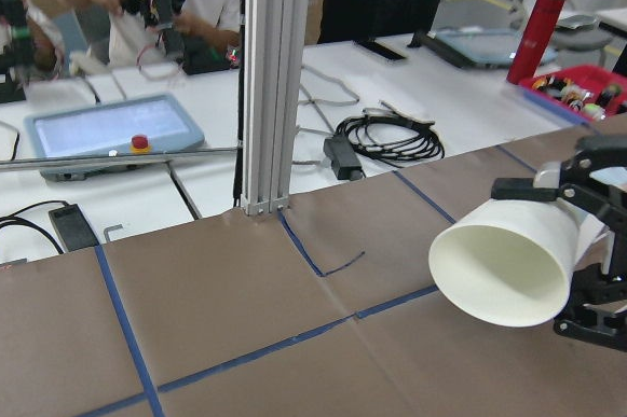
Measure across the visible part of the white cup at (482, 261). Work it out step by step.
Real size ≈ 13.8 cm
Endpoints: (428, 260), (574, 265)
Size in the image = sqrt((574 - 428)^2 + (265 - 260)^2) = 146 px
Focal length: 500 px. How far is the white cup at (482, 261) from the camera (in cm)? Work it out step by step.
Depth = focal length * real size / size in the image = 500 * 13.8 / 146 = 47.3 cm
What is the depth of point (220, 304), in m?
0.60
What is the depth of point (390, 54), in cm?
137.8
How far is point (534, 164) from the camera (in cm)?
89.0
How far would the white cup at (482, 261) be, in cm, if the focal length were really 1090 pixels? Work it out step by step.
Depth = focal length * real size / size in the image = 1090 * 13.8 / 146 = 103.0 cm
